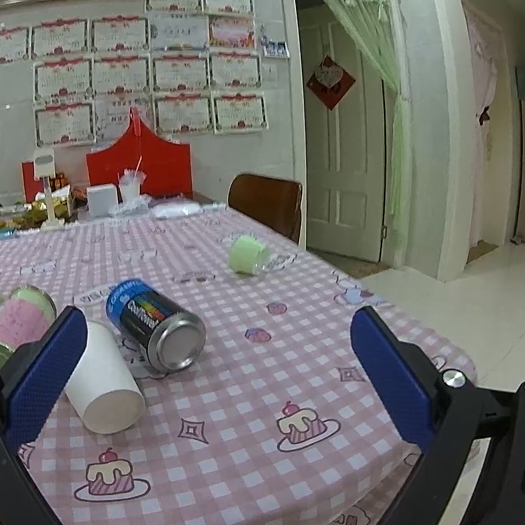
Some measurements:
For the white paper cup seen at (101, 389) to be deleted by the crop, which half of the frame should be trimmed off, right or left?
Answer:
left
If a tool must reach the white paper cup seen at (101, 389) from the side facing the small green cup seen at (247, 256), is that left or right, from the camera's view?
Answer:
right
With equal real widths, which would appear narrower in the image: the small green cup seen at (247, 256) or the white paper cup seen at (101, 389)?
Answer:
the small green cup
